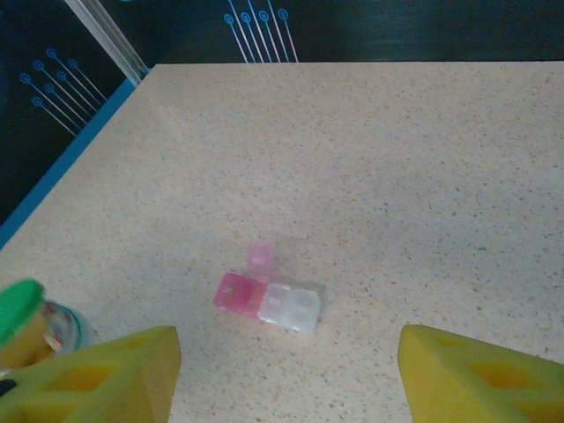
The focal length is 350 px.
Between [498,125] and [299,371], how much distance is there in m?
0.36

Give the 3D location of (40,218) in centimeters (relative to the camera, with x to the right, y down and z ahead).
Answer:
(-43.1, 0.7, 60.7)

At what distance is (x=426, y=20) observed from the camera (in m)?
0.46

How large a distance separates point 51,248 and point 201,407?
388mm

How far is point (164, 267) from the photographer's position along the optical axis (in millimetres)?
456

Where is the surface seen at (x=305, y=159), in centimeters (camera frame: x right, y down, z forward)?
(3.0, -7.6, 47.7)

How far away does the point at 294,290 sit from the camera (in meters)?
0.35

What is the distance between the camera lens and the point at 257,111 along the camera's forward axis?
1.865 feet

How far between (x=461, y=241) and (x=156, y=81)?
0.68 meters

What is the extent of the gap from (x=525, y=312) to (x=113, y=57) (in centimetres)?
87.7

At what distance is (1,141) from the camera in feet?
2.07

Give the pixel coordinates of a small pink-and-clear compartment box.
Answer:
(269,300)

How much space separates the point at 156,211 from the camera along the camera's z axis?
1.704ft

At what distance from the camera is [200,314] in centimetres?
40.1

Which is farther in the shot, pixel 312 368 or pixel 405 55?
pixel 405 55

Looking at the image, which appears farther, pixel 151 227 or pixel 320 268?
pixel 151 227

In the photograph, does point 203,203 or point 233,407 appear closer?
point 233,407

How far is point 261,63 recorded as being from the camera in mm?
642
